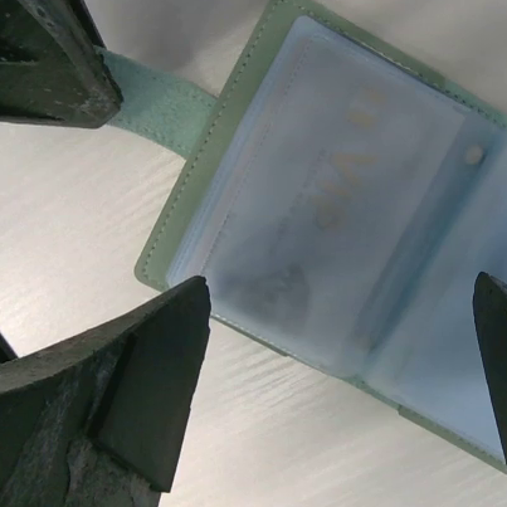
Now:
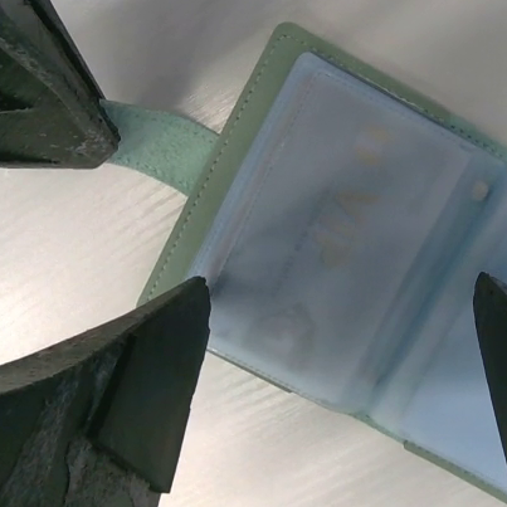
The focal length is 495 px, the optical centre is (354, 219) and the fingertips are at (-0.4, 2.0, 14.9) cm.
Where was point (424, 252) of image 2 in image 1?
[418, 214]
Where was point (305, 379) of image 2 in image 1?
[300, 343]
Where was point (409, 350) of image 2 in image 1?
[403, 315]
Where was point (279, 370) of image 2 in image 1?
[275, 333]
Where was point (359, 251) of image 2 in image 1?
[353, 213]
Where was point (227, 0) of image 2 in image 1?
out of view
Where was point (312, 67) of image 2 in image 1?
[309, 30]
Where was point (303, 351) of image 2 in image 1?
[299, 315]
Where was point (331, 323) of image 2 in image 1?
[326, 287]
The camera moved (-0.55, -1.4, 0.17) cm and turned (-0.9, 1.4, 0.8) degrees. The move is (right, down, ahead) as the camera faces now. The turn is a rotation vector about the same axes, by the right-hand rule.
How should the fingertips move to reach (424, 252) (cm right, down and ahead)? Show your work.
Same point in image 1: (418, 214)
Lens distortion: small
With the camera's turn undone = (418, 214) rotated by (0.9, -1.4, -0.8) degrees = (406, 205)
Parallax in y = 205 − 252 = -47 px
Pixels from centre = 205 − 219 = -14 px
Depth = (focal length × move down − pixels from centre × move ahead) ÷ parallax = (495 × (-1.4) − (-14) × 0.17) ÷ (-47) = (-693 − (-2.38)) ÷ (-47) = -690.62 ÷ (-47) = 14.7 cm
Right of the camera = (x − centre x) × depth ÷ focal length = (424 − 354) × 14.7 ÷ 495 = 2.1 cm
Down from the camera = (y − centre y) × depth ÷ focal length = (252 − 219) × 14.7 ÷ 495 = 1.0 cm
Offset = (right, down, depth) − fingertips = (2.1, 1.0, 14.7) − (-0.4, 2.0, 14.9) = (2.5, -1.0, -0.2) cm
Is that point where the fingertips would close? maybe
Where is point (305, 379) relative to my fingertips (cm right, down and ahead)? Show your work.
Same point in image 1: (300, 343)
Lens distortion: small
With the camera's turn undone = (300, 343) rotated by (0.9, -1.4, -0.8) degrees = (290, 336)
Parallax in y = 336 − 379 = -43 px
Pixels from centre = 336 − 219 = 117 px
Depth = (focal length × move down − pixels from centre × move ahead) ÷ parallax = (495 × (-1.4) − 117 × 0.17) ÷ (-43) = (-693 − 19.89) ÷ (-43) = -712.89 ÷ (-43) = 16.6 cm
Right of the camera = (x − centre x) × depth ÷ focal length = (305 − 354) × 16.6 ÷ 495 = -1.6 cm
Down from the camera = (y − centre y) × depth ÷ focal length = (379 − 219) × 16.6 ÷ 495 = 5.4 cm
Offset = (right, down, depth) − fingertips = (-1.6, 5.4, 16.6) − (-0.4, 2.0, 14.9) = (-1.2, 3.4, 1.7) cm
Is that point where the fingertips would close? no
